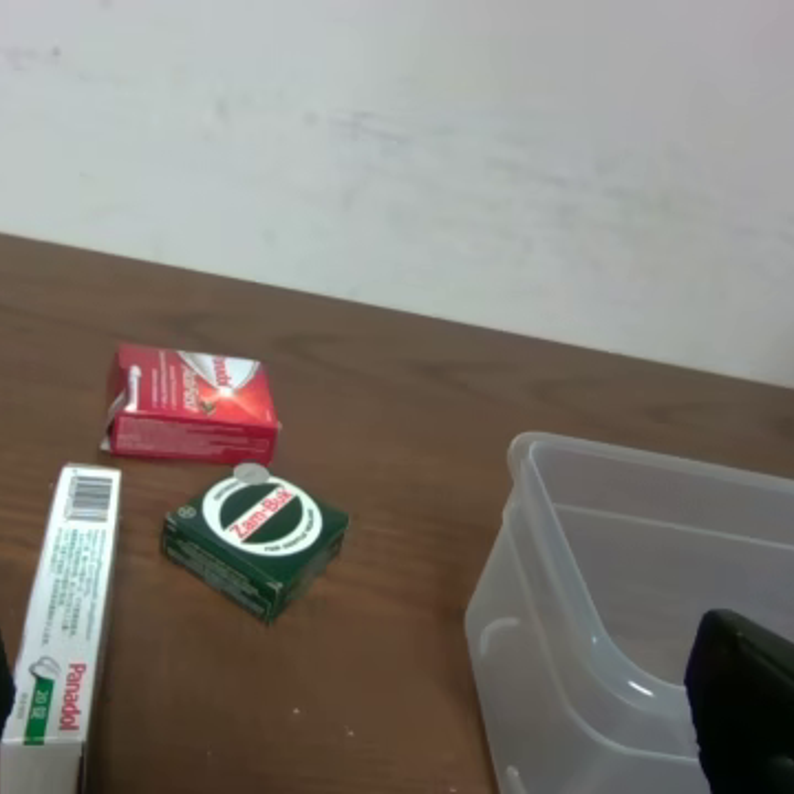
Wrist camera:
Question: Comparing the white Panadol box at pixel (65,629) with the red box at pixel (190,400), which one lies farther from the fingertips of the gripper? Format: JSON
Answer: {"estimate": "red box"}

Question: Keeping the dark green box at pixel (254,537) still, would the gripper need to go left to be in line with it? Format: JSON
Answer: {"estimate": true}

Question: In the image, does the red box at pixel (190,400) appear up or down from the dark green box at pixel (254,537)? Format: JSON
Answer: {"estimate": "up"}

